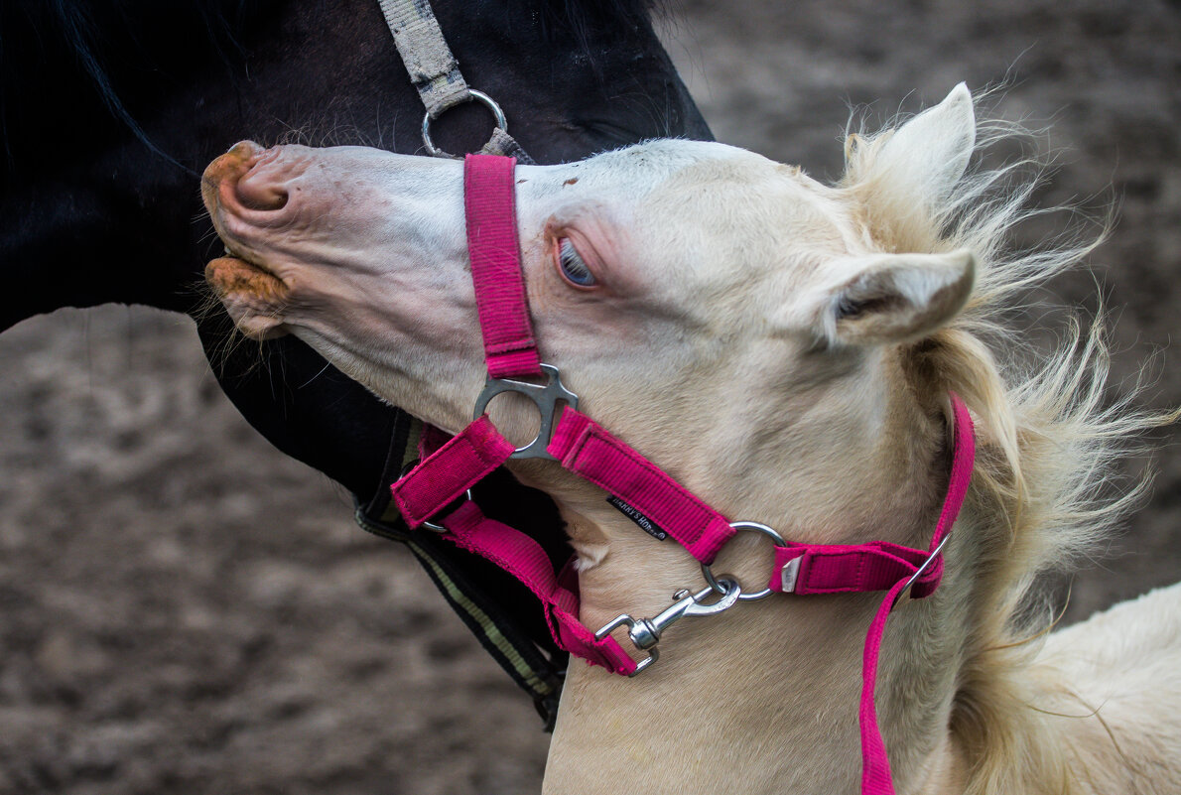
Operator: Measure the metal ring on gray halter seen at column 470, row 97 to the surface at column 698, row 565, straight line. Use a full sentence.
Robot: In the real scene, the metal ring on gray halter seen at column 470, row 97 and the surface at column 698, row 565 are separated by 11.4 inches, point to point.
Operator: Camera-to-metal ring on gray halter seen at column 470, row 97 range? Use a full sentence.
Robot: The depth of the metal ring on gray halter seen at column 470, row 97 is 31.8 inches.
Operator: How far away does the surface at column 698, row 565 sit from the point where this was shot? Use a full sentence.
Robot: Seen from the camera, the surface at column 698, row 565 lies at a depth of 28.6 inches.
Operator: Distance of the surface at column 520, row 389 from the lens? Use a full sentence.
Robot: Looking through the camera, the surface at column 520, row 389 is about 28.4 inches away.
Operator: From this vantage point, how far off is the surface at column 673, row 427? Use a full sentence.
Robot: The surface at column 673, row 427 has a depth from the camera of 28.2 inches.
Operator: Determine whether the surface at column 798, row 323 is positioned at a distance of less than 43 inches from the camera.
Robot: yes
